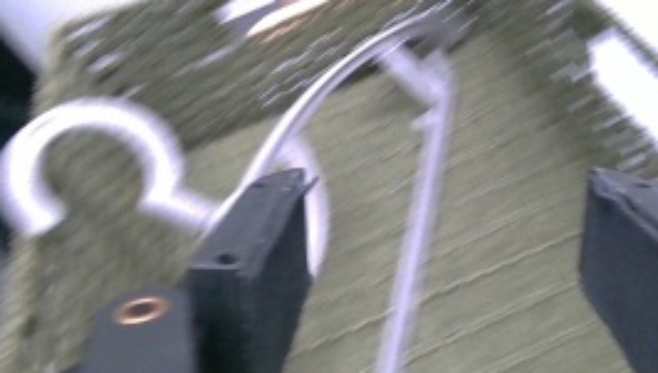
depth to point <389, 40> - 36.8 centimetres
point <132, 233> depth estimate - 31.0 centimetres
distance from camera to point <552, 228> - 27.5 centimetres
